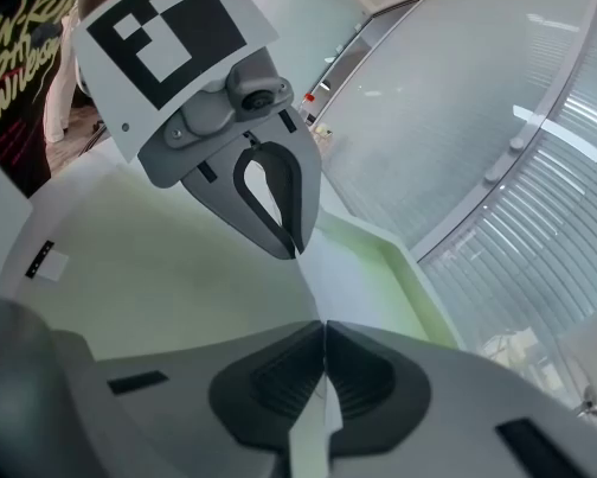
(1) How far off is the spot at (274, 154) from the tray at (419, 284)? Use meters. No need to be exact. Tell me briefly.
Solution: I get 0.29 m.
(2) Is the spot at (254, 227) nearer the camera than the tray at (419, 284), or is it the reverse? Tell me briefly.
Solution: The spot at (254, 227) is closer.
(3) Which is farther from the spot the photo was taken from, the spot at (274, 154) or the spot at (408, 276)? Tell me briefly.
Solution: The spot at (408, 276), I'd say.
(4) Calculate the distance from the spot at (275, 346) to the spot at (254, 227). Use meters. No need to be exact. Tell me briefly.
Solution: Roughly 0.07 m.
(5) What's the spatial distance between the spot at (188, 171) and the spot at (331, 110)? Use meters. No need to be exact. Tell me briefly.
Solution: ~1.10 m
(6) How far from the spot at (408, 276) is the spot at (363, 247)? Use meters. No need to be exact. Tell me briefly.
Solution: ~0.10 m
